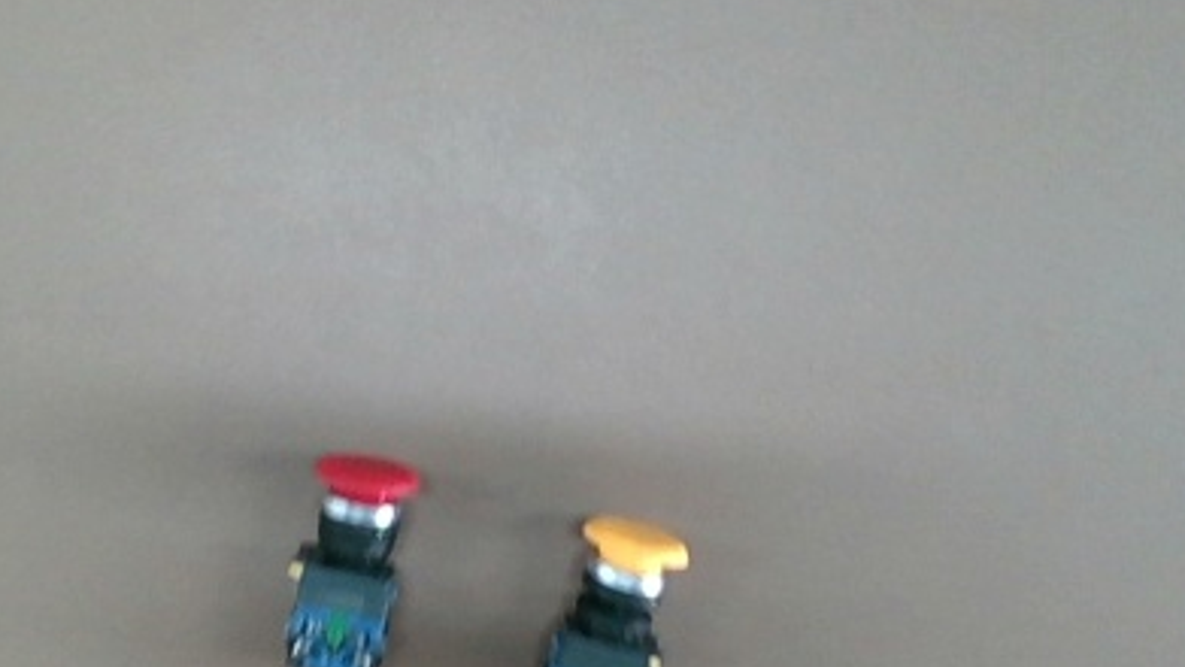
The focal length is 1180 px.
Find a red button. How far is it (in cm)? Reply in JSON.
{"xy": [362, 480], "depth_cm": 41.8}
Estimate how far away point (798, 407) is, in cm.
43.4
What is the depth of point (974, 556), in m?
0.439
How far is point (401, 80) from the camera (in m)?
0.423
